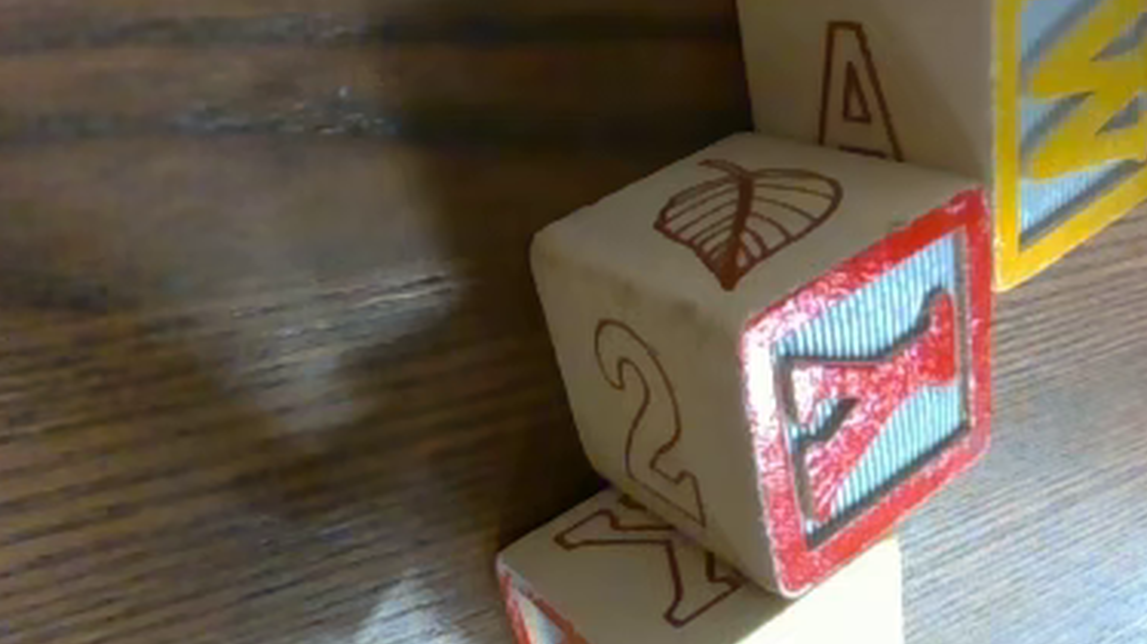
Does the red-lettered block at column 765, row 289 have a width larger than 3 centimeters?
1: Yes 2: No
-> 1
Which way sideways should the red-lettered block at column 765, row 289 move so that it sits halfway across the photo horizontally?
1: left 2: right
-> 1
